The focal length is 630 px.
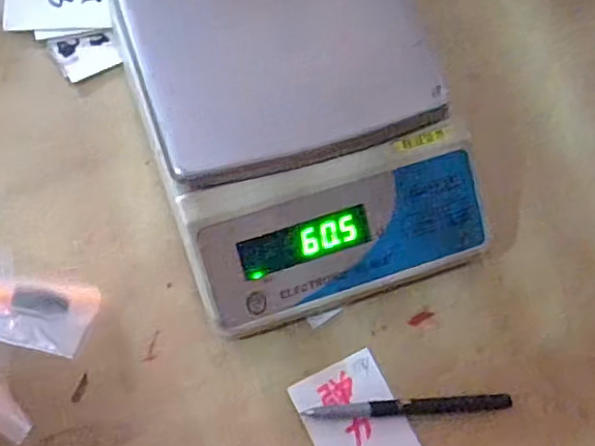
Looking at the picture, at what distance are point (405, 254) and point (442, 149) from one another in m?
0.069

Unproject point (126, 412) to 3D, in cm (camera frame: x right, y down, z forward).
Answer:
(-10.6, 11.7, 37.7)

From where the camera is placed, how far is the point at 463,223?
41.5cm

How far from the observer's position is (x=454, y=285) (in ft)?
1.431

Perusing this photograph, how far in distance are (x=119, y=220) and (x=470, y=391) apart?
25.4cm

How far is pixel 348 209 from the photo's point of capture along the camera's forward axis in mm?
400

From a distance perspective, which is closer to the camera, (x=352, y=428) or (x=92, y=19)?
(x=352, y=428)

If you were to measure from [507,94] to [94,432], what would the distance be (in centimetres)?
38.2

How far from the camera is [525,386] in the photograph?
423mm

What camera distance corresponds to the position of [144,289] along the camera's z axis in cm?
40.7

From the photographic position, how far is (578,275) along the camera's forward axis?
1.503ft

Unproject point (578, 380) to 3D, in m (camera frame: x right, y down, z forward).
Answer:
(0.181, 0.103, 0.435)

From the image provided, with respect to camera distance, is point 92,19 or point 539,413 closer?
point 539,413

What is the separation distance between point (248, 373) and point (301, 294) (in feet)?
0.199

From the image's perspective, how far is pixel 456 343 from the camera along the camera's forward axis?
0.429 metres

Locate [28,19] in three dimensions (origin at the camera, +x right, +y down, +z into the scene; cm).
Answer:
(-20.3, -15.4, 45.8)

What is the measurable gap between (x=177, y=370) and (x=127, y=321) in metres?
0.045

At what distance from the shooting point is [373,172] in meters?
0.398

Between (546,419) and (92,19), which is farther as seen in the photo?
(92,19)

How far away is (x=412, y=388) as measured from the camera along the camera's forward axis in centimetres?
41.5

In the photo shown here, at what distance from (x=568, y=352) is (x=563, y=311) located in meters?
0.027
